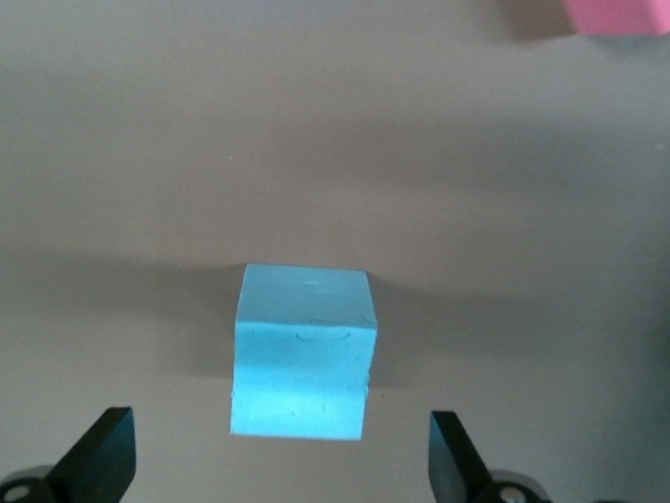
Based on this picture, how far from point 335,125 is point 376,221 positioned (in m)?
0.051

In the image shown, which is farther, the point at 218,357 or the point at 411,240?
the point at 218,357

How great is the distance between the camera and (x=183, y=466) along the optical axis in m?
0.306

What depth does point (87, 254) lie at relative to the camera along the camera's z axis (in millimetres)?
248

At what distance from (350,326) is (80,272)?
144 mm

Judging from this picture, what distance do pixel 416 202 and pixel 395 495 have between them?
19.5 cm

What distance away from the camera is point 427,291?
26.5cm

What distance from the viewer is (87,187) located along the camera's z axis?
0.768 ft

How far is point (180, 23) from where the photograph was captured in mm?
208

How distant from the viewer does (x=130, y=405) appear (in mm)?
286

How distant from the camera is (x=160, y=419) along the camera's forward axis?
0.955 ft

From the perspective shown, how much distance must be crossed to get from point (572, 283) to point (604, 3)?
13.7 cm

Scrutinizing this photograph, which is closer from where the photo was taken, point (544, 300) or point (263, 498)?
point (544, 300)

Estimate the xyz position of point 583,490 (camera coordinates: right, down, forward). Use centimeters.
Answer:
(16.0, 15.3, 32.8)

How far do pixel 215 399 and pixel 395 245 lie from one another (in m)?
0.136

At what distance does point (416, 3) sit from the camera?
0.210 meters

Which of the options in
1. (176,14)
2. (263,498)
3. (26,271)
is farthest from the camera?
(263,498)

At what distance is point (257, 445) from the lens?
0.302 m

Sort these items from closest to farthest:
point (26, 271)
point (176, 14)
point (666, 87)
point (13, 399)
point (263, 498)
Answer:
point (176, 14), point (666, 87), point (26, 271), point (13, 399), point (263, 498)

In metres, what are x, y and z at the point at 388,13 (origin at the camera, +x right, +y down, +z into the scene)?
(0.023, -0.101, 0.211)

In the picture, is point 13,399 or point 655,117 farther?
point 13,399

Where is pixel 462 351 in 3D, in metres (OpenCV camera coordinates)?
(0.070, 0.055, 0.281)
